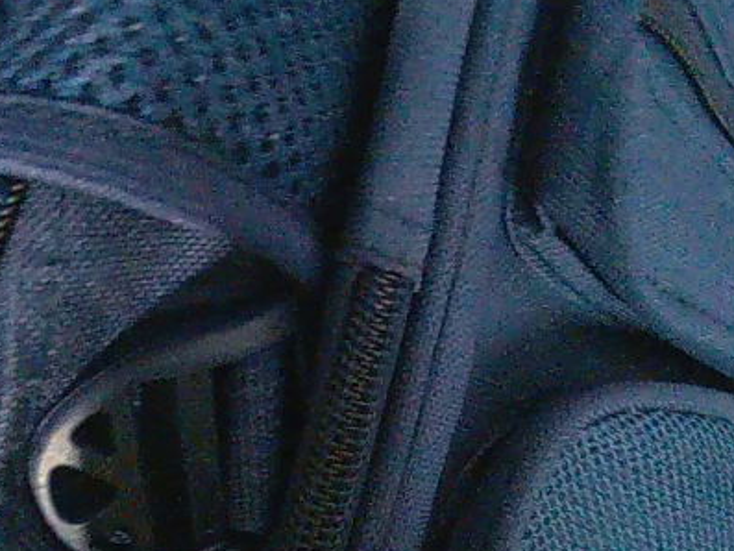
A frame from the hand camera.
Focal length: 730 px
The photo places pixel 113,198 at a depth of 79mm.
Pixel 516,48 lies at roughly 112mm from the camera.
Pixel 69,306 appears at a camera distance of 78mm.
Looking through the camera, pixel 318,370 is about 91mm away.
The distance of pixel 516,48 from pixel 318,370 is about 56mm.
